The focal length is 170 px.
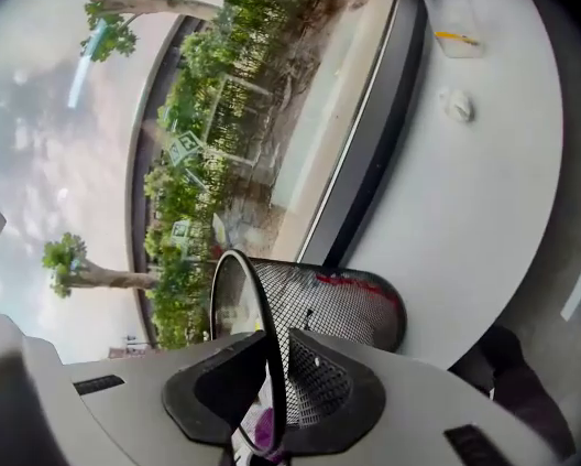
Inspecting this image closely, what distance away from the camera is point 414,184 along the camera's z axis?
246mm

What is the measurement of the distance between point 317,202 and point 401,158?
18.5 cm

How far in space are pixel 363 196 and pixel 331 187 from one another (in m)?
0.068

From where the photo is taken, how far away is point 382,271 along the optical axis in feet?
0.884

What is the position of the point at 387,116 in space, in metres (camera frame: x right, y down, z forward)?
(0.172, -0.206, 0.244)

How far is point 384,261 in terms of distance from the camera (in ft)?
0.884

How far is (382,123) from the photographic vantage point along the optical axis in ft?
0.829

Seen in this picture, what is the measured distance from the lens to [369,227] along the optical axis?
0.993ft

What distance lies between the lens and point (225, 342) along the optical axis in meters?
0.078

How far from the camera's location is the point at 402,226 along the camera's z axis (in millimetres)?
255

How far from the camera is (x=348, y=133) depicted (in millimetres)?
312

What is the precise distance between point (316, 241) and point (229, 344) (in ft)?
0.948

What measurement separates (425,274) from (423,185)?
0.460 feet

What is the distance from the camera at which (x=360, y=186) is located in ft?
0.927

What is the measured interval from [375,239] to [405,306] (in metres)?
0.125

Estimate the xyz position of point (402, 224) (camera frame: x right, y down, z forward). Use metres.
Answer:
(0.187, -0.018, 0.256)

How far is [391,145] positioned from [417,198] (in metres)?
0.109

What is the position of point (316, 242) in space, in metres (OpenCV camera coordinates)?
(0.054, 0.020, 0.348)
